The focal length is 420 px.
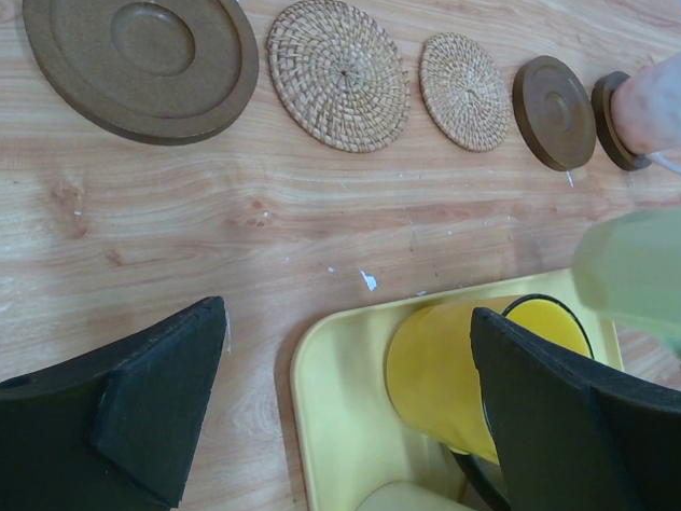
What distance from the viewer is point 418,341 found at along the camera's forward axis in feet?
0.79

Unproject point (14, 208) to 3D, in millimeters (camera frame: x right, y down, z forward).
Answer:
(-143, -21, 186)

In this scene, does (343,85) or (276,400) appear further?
(343,85)

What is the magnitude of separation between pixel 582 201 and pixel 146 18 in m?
0.39

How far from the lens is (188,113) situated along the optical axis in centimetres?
22.1

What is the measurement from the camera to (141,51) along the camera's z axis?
21.7 centimetres

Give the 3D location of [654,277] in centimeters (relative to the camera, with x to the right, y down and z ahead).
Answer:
(17.6, 1.2, 23.0)

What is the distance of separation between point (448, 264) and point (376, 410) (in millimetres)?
115

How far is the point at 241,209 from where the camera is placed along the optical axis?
0.24 m

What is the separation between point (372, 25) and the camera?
29.7 cm

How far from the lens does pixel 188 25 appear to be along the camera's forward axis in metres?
0.23

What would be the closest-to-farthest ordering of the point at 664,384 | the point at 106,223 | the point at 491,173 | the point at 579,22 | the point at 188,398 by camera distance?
the point at 188,398 < the point at 106,223 < the point at 491,173 < the point at 664,384 < the point at 579,22

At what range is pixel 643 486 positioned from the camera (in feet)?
0.20

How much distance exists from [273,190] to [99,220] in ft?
0.30

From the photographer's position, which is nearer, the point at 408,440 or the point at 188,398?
the point at 188,398

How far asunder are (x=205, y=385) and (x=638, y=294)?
242mm

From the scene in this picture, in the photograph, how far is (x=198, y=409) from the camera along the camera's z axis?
0.13m

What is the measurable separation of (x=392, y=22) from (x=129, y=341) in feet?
0.99

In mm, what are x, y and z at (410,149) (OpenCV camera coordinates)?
(50, -76, 302)

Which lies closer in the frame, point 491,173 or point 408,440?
point 408,440

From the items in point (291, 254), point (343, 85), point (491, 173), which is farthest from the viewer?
point (491, 173)

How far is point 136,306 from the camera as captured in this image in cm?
20.3

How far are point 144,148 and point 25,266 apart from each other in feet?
0.25
